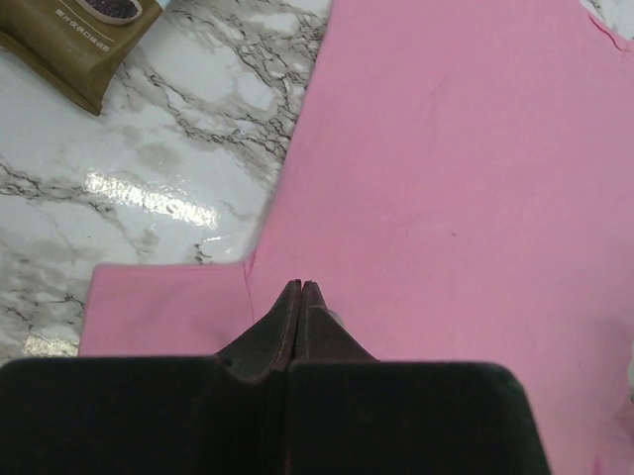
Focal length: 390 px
(1) If I'm looking through this camera, how far away is pixel (421,297)?
Solution: From the viewpoint of this photo, pixel (421,297) is 356 millimeters away.
(2) Camera-wise, pixel (128,88) or pixel (332,185), which is closer?
Solution: Between pixel (128,88) and pixel (332,185), the one that comes first in depth is pixel (128,88).
(3) How far from the camera would you say pixel (17,254) is?
Solution: Pixel (17,254) is at a depth of 255 millimeters.
(4) Please report the distance between the lens and pixel (226,294).
Solution: The image puts pixel (226,294) at a depth of 299 millimeters.
